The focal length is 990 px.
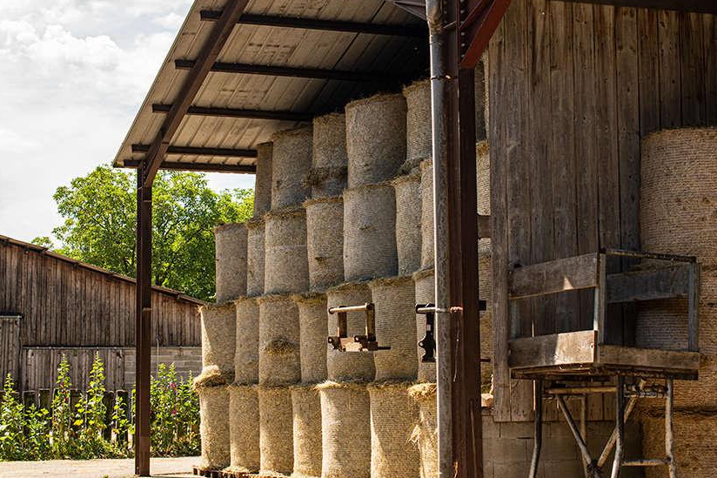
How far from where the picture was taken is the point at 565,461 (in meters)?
7.52

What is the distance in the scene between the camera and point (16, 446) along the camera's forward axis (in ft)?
48.8

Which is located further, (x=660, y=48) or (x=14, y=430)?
(x=14, y=430)

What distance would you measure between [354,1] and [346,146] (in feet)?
5.88

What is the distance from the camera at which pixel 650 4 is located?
26.8ft

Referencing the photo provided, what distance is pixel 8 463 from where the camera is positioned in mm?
14175

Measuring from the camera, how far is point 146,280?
1329 centimetres

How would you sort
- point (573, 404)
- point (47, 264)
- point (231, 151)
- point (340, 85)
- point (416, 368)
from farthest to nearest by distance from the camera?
1. point (47, 264)
2. point (231, 151)
3. point (340, 85)
4. point (416, 368)
5. point (573, 404)

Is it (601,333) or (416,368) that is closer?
(601,333)

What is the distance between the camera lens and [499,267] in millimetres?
7461

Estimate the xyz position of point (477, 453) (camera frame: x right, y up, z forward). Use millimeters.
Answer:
(833, -1501, 6955)

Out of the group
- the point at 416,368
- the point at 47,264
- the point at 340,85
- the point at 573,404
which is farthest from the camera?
the point at 47,264

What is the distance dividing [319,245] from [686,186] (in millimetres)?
4643

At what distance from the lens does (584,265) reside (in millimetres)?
6673

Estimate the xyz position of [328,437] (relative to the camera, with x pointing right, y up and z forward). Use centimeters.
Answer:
(-31, -203, 1012)

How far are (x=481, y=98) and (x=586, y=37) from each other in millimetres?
1201

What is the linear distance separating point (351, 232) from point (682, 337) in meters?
4.12

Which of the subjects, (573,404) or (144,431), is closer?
(573,404)

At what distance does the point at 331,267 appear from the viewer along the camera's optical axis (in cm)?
1100

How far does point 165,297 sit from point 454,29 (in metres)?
19.0

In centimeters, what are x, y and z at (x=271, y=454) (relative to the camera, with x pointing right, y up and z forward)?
(-100, -247, 1137)

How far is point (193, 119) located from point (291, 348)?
366 cm

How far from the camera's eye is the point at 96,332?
23.6 m
